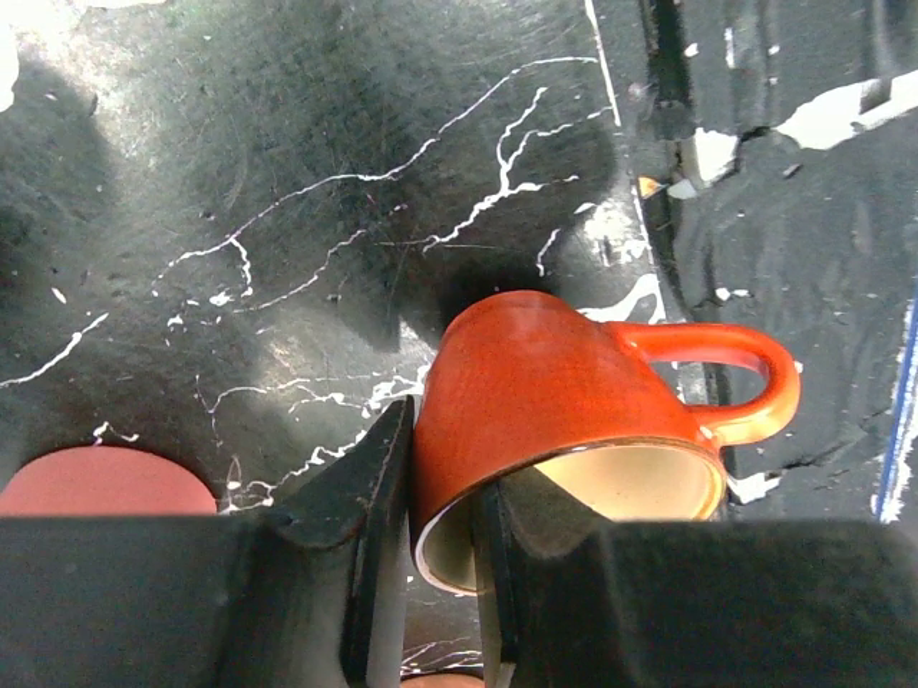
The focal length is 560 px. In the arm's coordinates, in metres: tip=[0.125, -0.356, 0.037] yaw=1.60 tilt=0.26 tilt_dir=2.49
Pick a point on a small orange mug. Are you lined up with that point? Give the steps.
Small orange mug: at (552, 390)
Going straight down, the gripper lands at: (441, 419)
Gap right in the image: about 0.017 m
Gap up in the image: about 0.037 m
Image right, in the arm's axes = (cos(yaw), sin(yaw)) = (cos(1.60), sin(1.60)) = (-0.029, 1.000)
Image up, in the arm's axes = (-sin(yaw), cos(yaw)) = (-1.000, -0.029)
Move = gap right * image right + gap up * image up = 0.017 * (-0.029, 1.000) + 0.037 * (-1.000, -0.029) = (-0.037, 0.016) m
Goal = tip + move = (0.125, -0.356) + (-0.037, 0.016) = (0.088, -0.340) m
Length of the move = sqrt((-0.037)^2 + 0.016^2) = 0.040 m
Lined up (within 0.02 m)? 0.040 >= 0.02, so no
